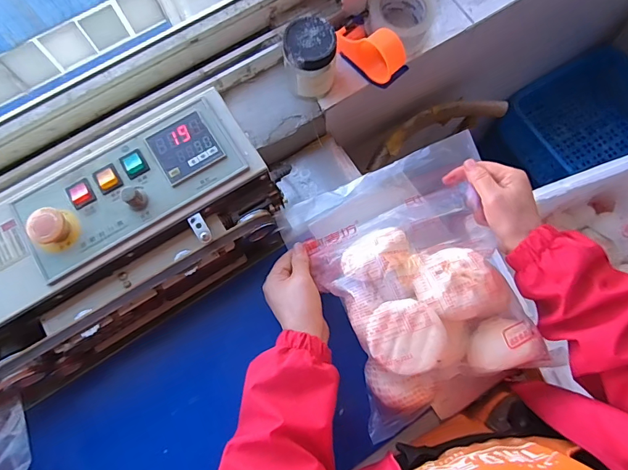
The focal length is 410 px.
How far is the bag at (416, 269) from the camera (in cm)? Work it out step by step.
Edges: (369, 172), (469, 403)
Actual size ≈ 28.2 cm
Size in the image = sqrt((469 - 369)^2 + (403 - 172)^2) = 252 px
Depth = focal length * actual size / size in the image = 410 * 28.2 / 252 = 45.9 cm
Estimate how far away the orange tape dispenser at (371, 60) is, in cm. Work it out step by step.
Edges: (337, 53), (406, 53)
Actual size ≈ 11.7 cm
Size in the image = 406 - 337 = 69 px
Depth = focal length * actual size / size in the image = 410 * 11.7 / 69 = 69.5 cm
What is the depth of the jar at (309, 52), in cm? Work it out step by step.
Edges: (309, 15), (309, 98)
Actual size ≈ 13.7 cm
Size in the image = 98 - 15 = 83 px
Depth = focal length * actual size / size in the image = 410 * 13.7 / 83 = 67.7 cm
